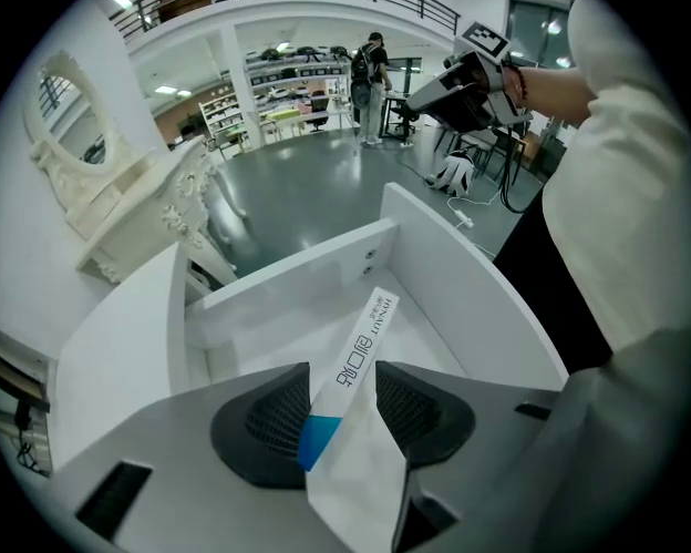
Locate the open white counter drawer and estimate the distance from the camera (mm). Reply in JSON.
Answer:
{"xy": [460, 277], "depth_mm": 125}

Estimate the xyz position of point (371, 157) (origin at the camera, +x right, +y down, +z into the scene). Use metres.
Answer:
(0.332, -1.484, 1.826)

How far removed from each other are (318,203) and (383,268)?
1.293 meters

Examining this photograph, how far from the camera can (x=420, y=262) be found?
0.537 ft

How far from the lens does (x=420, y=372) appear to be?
72 mm

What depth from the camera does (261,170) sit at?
1.832 m

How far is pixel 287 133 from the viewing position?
8.713 ft

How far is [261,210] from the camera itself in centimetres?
133.0

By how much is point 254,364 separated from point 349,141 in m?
3.091

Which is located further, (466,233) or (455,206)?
(455,206)

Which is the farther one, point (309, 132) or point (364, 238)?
point (309, 132)

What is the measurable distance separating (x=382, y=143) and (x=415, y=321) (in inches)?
115.25

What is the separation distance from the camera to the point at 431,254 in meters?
0.146

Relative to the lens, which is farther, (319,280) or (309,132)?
(309,132)

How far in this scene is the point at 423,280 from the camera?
6.72 inches

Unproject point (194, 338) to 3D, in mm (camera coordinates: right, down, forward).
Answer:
(-170, 70, 141)

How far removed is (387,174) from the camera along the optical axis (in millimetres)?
1563

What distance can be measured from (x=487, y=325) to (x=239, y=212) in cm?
159.8

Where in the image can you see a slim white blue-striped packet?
[361, 356]
